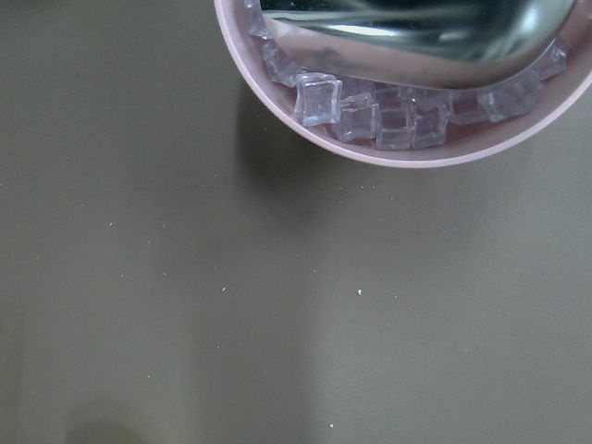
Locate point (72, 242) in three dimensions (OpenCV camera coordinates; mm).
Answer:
(-170, 17, 323)

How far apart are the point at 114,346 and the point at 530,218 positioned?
0.315 meters

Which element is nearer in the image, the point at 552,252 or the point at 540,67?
the point at 540,67

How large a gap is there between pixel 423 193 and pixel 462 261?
5.5 cm

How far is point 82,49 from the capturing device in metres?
0.318

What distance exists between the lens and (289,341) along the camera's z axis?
1.021ft

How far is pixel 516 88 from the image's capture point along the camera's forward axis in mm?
223

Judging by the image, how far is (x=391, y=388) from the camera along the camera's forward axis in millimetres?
306

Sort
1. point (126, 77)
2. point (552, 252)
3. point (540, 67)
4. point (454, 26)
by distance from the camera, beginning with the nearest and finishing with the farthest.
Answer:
point (454, 26) → point (540, 67) → point (552, 252) → point (126, 77)

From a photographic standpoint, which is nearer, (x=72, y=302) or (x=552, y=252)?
(x=552, y=252)

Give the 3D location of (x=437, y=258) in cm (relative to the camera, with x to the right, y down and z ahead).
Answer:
(9.8, 2.7, 30.0)

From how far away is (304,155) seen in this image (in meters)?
0.306

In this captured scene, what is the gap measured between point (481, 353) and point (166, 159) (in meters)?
0.265

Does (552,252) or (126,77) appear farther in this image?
(126,77)

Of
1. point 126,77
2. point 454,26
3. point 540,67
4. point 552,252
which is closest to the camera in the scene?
point 454,26

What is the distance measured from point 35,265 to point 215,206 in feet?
0.483

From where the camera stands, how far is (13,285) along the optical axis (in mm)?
328

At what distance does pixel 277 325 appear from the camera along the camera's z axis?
312 millimetres

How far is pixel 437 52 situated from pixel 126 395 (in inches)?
12.33

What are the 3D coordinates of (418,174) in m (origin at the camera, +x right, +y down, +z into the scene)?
(0.085, -0.032, 0.300)

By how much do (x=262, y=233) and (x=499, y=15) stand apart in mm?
195

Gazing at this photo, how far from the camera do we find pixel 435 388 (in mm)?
303

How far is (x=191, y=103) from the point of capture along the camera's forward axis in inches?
12.29
